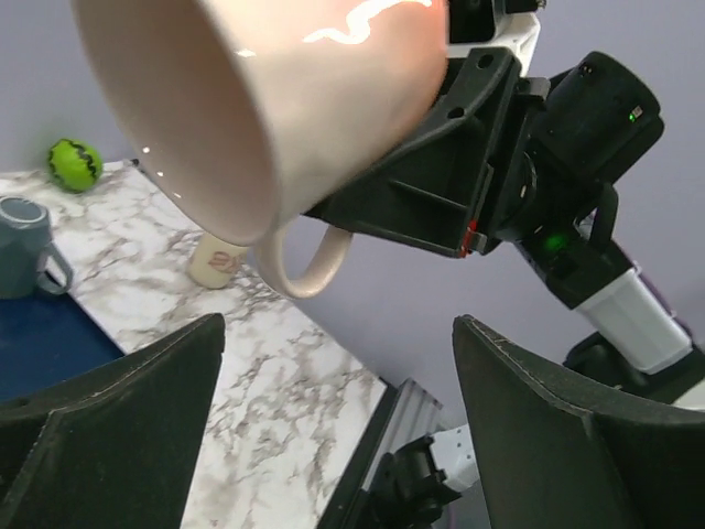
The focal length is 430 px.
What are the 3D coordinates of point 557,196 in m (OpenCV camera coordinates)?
(0.136, -0.049, 0.289)

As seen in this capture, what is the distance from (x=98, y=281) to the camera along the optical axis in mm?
631

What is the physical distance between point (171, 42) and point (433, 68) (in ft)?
0.264

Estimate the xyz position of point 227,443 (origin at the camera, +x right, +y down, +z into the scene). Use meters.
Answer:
(-0.168, 0.228, 0.564)

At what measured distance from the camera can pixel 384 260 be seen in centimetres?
82.4

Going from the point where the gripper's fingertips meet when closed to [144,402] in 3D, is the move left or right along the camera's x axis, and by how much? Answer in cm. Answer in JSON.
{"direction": "left", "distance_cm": 3.9}

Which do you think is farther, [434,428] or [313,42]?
[434,428]

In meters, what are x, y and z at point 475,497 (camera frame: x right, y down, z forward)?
(0.216, 0.409, 0.770)

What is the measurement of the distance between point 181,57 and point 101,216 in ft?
2.348

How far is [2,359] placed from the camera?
0.479 m

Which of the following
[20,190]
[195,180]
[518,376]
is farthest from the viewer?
[20,190]

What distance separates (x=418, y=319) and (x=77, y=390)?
30.81 inches

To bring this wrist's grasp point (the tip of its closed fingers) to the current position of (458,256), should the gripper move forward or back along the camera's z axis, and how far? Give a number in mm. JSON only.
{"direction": "forward", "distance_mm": 63}

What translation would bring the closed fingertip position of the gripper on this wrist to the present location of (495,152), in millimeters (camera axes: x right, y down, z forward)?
(75, -76, 63)

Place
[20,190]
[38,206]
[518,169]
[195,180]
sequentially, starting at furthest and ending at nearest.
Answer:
[20,190] → [38,206] → [518,169] → [195,180]

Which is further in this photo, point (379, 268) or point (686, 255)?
point (379, 268)

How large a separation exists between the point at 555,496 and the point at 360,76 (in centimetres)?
10.3

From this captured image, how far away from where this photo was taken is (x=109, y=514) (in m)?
0.081

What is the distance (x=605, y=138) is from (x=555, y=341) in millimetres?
588

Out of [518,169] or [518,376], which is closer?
[518,376]

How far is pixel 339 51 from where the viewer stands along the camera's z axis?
0.105m

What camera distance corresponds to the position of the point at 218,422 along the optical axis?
0.579 metres

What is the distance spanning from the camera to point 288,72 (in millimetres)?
96

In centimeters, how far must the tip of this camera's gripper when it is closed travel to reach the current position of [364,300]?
71.7

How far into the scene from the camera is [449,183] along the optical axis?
0.209 metres

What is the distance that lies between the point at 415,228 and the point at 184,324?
56.1 cm

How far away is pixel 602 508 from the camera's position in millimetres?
64
